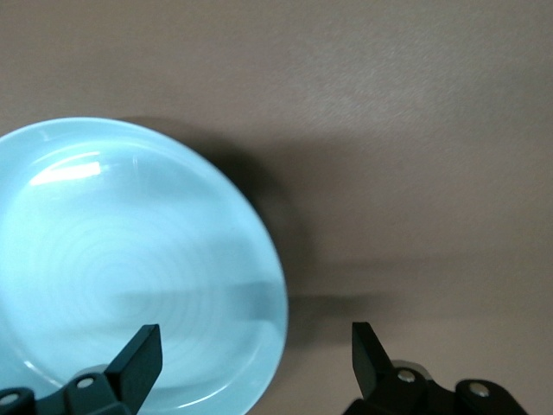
Prompt: Give me the range from the camera to the spot at pixel x=13, y=218.
Response: 17.9cm

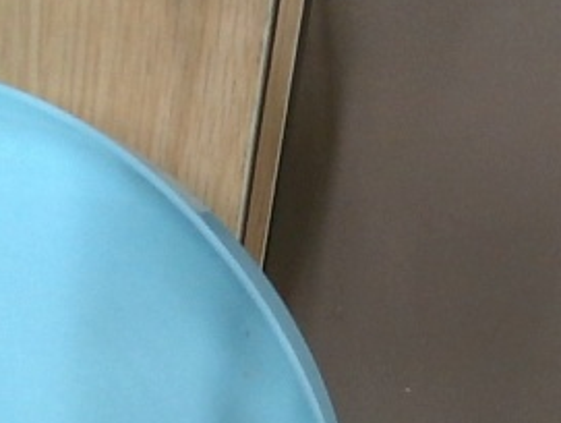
Prompt: Give me the range from the camera to the spot at pixel x=112, y=44.
Response: 18.7cm

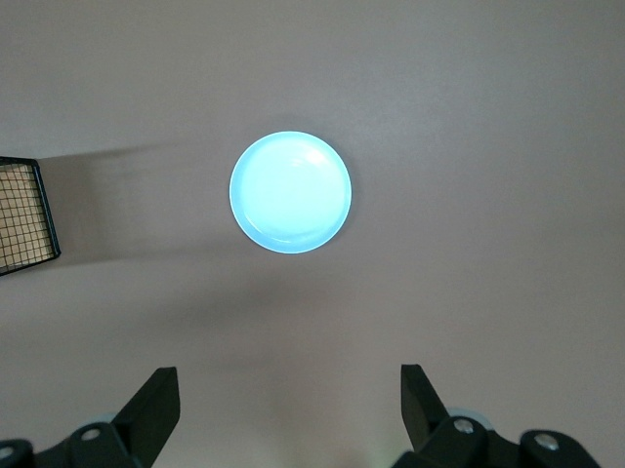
Prompt: Give me the range from the camera to the spot at pixel x=590, y=195.
Response: 57.9cm

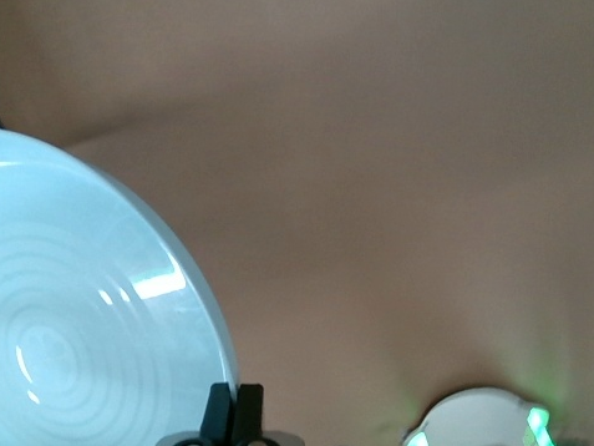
Prompt: Give me the range from the camera to the plate seen at x=42, y=332.
Response: 17.7cm

